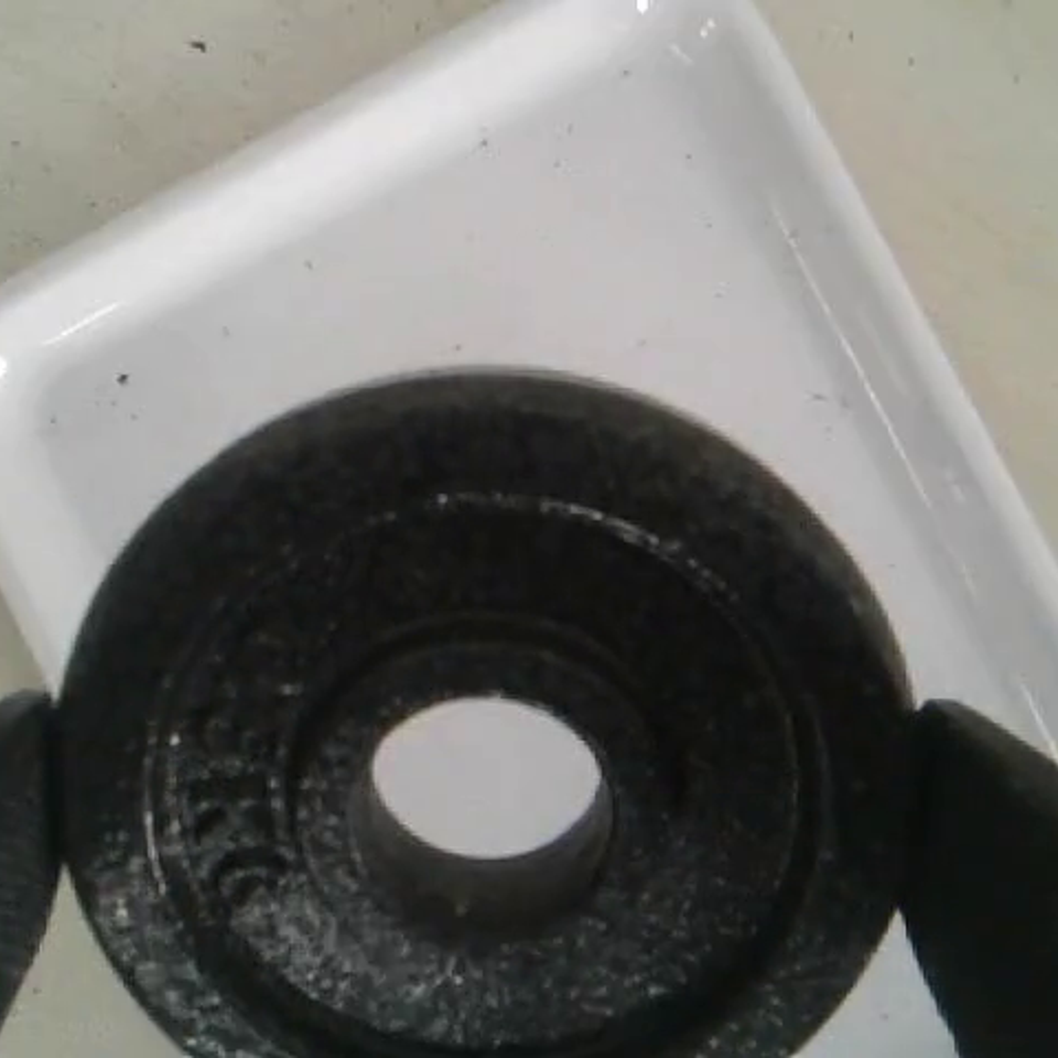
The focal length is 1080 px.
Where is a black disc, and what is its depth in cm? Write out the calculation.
Position in the image: (415, 545)
Opposite edges: (65, 715), (909, 715)
Apparent size = 909 - 65 = 844 px
Physical size ≈ 7.2 cm
Depth = focal length × physical size / apparent size = 1080 × 7.2 / 844 = 9.2 cm
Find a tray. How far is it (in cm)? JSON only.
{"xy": [600, 188], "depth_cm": 23.8}
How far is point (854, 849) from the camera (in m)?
0.094
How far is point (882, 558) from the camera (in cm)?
23.4
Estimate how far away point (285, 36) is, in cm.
24.4
